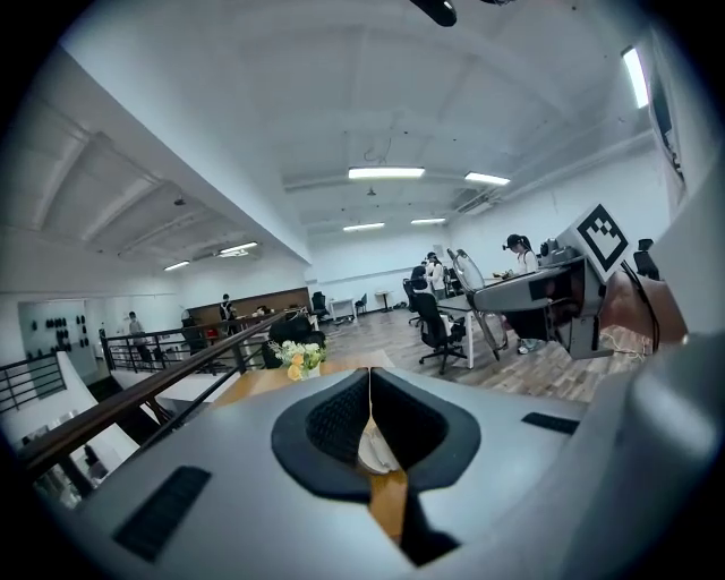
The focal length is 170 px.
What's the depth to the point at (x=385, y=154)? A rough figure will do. about 2.68 m
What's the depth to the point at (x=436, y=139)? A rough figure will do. about 2.34 m
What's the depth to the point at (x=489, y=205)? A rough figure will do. about 3.98 m
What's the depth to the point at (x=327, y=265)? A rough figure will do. about 5.52 m
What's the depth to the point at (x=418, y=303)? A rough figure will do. about 1.98 m
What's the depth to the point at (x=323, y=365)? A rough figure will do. about 1.04 m
